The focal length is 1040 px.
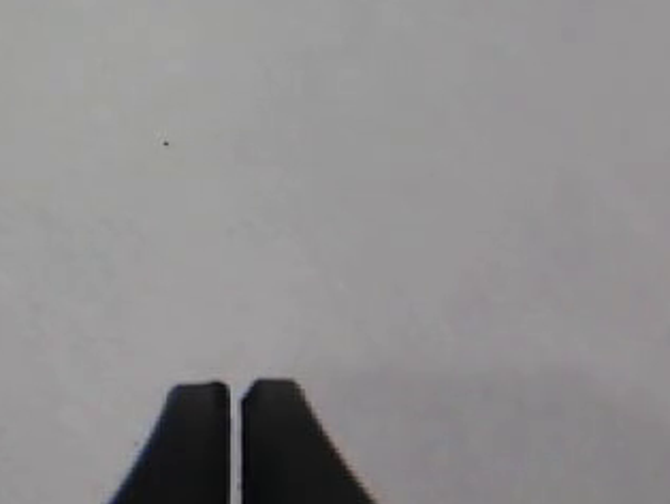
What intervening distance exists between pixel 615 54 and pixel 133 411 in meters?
0.177

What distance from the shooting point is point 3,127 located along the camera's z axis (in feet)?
0.864

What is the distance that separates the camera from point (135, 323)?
0.235 m

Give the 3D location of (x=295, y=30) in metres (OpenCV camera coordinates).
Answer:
(-0.011, -0.063, 0.300)

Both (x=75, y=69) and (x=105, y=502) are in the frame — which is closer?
(x=105, y=502)

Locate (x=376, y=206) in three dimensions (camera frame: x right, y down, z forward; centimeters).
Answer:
(1.0, -1.2, 26.5)

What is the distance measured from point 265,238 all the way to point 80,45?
0.269 feet

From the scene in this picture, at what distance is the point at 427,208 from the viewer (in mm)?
267

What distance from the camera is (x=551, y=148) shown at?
285 millimetres

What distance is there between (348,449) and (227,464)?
12.4 centimetres

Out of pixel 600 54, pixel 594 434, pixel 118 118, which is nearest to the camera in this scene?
pixel 594 434

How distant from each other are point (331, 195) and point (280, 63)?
48 mm

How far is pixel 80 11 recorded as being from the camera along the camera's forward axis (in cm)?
29.3

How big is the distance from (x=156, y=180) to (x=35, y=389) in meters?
0.064

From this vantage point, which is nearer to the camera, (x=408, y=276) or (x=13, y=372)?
(x=13, y=372)

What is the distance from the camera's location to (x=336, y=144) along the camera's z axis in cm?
27.6

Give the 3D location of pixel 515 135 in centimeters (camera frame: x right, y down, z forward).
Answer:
(4.8, -3.1, 28.6)

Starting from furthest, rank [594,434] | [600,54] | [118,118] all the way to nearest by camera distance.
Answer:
[600,54] > [118,118] > [594,434]

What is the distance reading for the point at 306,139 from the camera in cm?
27.5

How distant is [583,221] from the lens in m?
0.272

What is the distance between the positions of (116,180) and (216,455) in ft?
0.539

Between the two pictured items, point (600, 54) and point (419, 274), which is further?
point (600, 54)

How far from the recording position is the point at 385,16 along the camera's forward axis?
0.308 m
